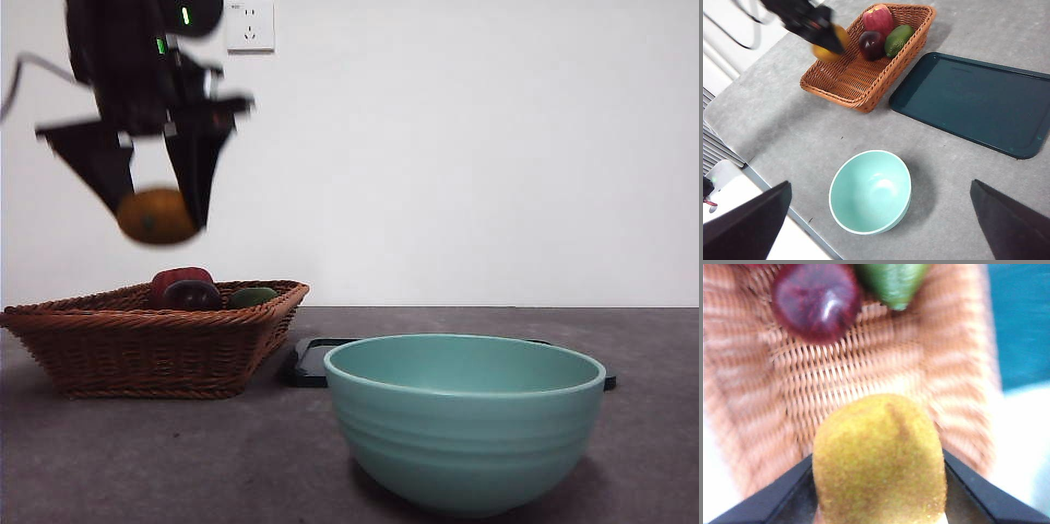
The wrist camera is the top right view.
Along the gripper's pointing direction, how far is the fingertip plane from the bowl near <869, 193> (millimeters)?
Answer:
219 millimeters
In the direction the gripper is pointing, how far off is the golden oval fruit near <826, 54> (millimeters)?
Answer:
379 millimeters
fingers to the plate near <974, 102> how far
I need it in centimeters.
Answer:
34.4 centimeters
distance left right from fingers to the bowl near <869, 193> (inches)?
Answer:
Left: 0.7 inches
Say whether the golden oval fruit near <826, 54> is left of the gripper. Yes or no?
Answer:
Yes
